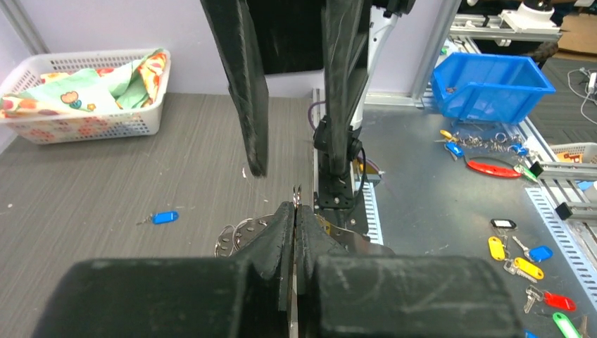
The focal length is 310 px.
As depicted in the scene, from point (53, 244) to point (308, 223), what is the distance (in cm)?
62.9

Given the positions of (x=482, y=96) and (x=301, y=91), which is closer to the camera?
(x=482, y=96)

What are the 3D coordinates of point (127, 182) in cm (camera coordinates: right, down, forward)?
(-36.2, 2.5, 64.0)

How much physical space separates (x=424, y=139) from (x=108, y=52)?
833 mm

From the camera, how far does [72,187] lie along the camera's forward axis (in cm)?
62.5

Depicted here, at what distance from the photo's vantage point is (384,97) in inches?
33.91

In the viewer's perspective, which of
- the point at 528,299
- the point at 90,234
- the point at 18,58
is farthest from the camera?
the point at 18,58

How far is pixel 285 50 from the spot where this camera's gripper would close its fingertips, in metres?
0.087

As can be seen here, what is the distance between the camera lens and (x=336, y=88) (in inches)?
4.96

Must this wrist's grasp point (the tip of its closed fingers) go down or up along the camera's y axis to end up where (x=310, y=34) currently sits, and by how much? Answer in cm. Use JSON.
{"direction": "up", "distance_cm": 9.1}

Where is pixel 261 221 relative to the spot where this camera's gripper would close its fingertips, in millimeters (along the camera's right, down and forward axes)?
(-67, 78, 429)

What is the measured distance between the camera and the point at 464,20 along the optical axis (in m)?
1.209

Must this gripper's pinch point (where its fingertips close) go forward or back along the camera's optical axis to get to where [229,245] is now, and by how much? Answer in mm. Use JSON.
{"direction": "forward", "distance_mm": 403}

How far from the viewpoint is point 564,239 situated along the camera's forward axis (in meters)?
0.583

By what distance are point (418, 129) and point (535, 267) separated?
389 millimetres

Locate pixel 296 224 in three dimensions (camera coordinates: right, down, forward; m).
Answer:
(-0.001, 0.020, 0.115)

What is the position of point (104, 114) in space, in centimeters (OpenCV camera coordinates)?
(-40.8, -11.9, 63.5)

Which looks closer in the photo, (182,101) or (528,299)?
(528,299)

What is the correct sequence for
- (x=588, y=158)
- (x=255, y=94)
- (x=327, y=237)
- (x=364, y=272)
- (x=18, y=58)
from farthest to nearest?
(x=588, y=158) > (x=18, y=58) > (x=255, y=94) > (x=327, y=237) > (x=364, y=272)

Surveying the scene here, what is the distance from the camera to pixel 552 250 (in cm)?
56.7

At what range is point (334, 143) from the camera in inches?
5.13

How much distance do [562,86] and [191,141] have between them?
10.244 ft

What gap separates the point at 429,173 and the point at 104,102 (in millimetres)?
733

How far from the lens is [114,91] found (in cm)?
68.1

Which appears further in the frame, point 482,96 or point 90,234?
point 482,96

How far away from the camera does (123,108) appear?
678 millimetres

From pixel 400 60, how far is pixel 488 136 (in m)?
0.300
